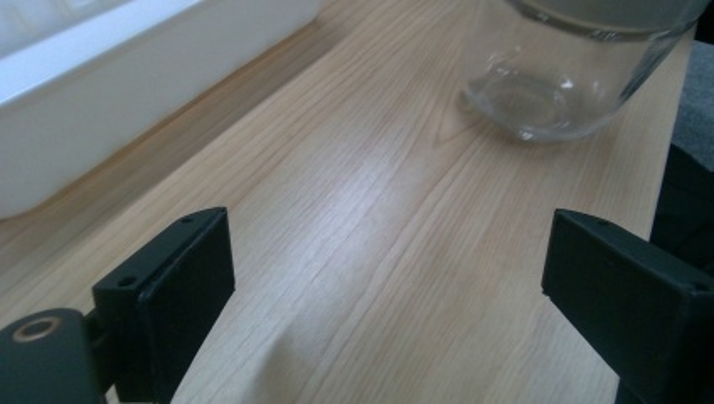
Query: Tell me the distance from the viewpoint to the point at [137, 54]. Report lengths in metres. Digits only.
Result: 0.143
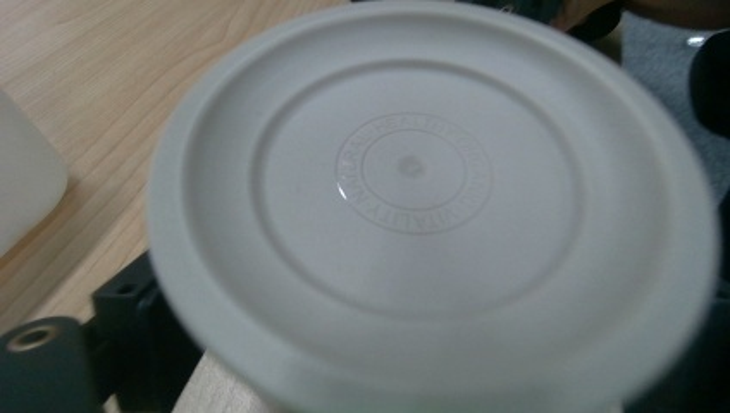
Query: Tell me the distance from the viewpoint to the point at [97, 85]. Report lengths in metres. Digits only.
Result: 0.199
